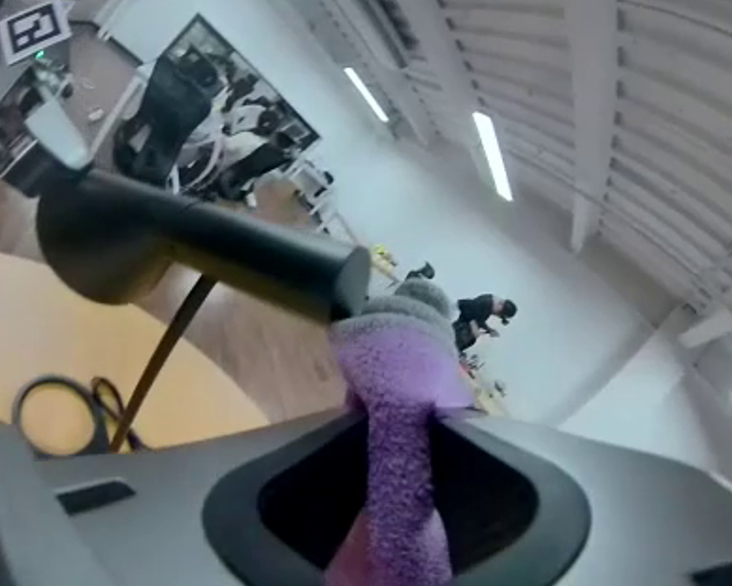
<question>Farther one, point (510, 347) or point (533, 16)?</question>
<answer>point (510, 347)</answer>
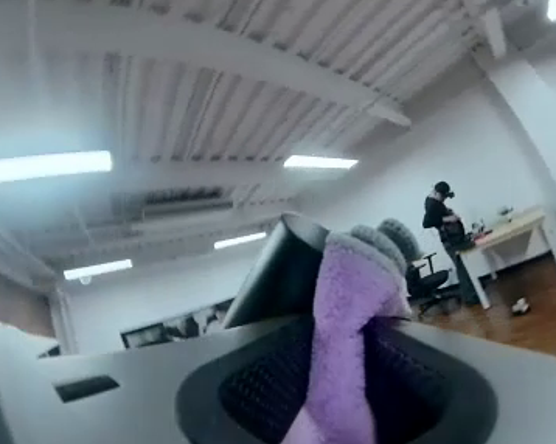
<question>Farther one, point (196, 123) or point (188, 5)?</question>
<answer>point (196, 123)</answer>
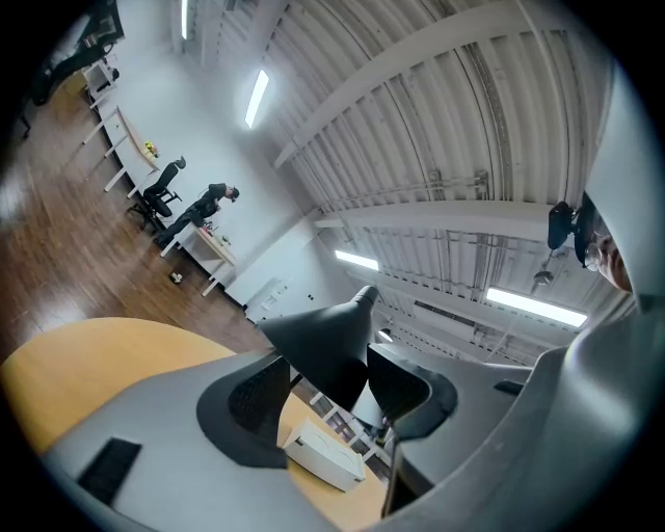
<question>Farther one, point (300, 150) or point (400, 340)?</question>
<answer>point (400, 340)</answer>
